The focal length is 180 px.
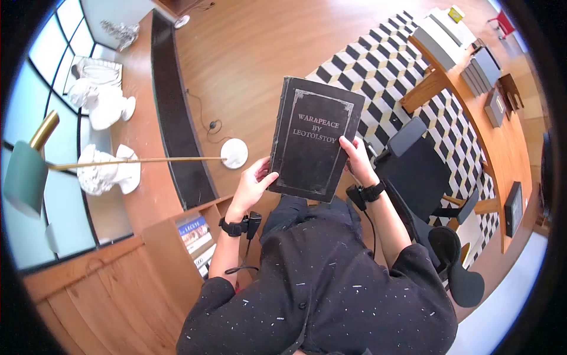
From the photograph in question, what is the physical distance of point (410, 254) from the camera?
256 mm

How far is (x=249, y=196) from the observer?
0.397 meters

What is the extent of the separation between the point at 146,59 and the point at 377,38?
221.0cm

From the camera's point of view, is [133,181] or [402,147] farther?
[133,181]

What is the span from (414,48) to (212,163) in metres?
2.200

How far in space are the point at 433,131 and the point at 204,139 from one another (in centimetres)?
209.9

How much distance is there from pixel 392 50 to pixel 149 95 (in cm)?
216.3

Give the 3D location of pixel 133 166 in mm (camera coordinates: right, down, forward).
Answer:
(-1127, -49, 1086)

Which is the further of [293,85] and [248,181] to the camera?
[248,181]

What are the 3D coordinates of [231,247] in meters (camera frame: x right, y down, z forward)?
(-0.114, 0.178, 0.403)

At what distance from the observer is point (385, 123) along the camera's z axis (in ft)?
4.032

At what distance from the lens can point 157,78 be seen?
4.679 ft

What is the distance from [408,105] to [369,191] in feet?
4.327

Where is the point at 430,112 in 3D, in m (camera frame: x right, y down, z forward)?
(1.351, -0.536, 1.107)

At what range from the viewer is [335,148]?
0.378 metres

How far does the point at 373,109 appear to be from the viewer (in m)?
1.244

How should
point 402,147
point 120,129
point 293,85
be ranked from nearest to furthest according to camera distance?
point 293,85, point 402,147, point 120,129

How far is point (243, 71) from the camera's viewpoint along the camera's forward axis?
58.20 inches

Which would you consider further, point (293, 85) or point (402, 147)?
point (402, 147)

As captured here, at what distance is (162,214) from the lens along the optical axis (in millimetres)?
1128

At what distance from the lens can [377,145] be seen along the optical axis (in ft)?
3.990

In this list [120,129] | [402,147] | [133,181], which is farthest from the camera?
[120,129]

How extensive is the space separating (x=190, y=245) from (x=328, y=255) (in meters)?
0.682
